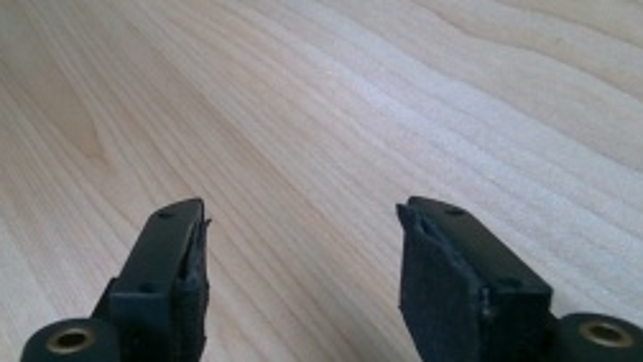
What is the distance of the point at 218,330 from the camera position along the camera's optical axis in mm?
142

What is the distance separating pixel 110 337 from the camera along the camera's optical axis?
63 mm

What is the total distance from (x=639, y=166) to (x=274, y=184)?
0.092m

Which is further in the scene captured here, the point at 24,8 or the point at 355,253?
the point at 24,8

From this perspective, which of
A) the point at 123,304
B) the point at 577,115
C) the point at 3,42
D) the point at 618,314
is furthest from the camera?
the point at 3,42

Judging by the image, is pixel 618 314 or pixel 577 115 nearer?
pixel 618 314

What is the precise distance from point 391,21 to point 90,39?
11.3 cm

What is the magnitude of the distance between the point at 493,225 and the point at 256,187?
0.213 ft

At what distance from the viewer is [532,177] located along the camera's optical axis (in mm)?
148

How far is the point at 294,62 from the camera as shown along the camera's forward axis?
18.0 cm

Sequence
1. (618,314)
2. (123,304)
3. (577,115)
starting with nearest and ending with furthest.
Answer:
(123,304)
(618,314)
(577,115)

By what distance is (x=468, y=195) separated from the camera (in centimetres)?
14.8

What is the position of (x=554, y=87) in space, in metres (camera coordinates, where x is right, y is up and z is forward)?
(0.062, 0.025, 0.159)

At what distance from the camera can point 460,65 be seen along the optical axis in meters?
0.168

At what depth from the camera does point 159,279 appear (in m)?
0.071

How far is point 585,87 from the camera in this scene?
157 millimetres

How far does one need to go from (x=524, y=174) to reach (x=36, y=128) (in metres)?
0.159

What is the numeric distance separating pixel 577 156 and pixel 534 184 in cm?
1.3

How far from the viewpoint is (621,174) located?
0.144 meters

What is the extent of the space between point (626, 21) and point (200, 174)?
0.127 metres

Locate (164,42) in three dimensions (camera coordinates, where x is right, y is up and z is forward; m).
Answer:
(-0.057, 0.050, 0.197)

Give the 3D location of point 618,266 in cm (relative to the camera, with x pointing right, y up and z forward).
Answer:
(6.7, -2.0, 13.4)

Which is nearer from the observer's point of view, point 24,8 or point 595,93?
point 595,93
